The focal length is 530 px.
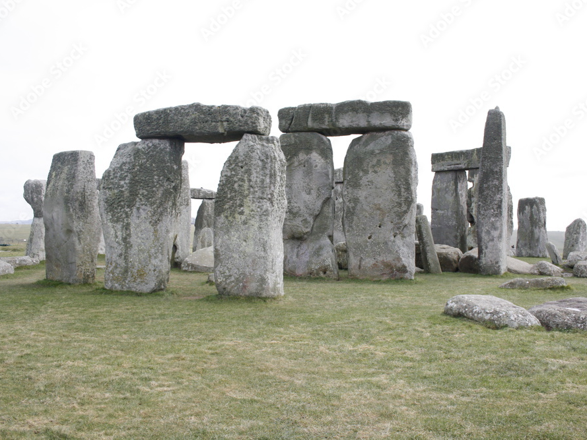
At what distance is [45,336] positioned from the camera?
18.1 feet

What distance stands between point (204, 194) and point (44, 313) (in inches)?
526

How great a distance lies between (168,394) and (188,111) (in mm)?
5446

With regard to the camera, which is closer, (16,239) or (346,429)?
(346,429)

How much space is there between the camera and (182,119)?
833 centimetres

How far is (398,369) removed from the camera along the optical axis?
4.39 metres

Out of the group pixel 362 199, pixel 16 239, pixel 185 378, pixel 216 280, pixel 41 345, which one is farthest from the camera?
pixel 16 239

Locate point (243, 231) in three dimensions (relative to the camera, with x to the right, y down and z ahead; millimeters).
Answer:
(-727, 172, 7727)

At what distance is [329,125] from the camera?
473 inches

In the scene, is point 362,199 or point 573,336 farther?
point 362,199

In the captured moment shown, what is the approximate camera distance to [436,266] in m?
13.0

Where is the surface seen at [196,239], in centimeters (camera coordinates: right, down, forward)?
(-333, 66, 1834)

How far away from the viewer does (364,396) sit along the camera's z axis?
3729 mm

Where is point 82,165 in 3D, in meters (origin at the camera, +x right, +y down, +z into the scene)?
(-3.73, -0.96, 9.47)

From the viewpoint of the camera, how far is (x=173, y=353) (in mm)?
4900

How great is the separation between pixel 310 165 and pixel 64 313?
680 cm

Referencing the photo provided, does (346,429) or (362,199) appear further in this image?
(362,199)

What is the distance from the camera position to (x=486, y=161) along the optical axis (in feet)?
40.4

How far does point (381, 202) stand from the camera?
11527 millimetres

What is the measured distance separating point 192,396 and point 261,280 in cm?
400

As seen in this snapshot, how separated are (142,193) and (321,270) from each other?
15.8ft

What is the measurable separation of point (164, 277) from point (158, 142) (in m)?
2.17

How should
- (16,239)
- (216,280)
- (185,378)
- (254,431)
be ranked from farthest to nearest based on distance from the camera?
(16,239)
(216,280)
(185,378)
(254,431)
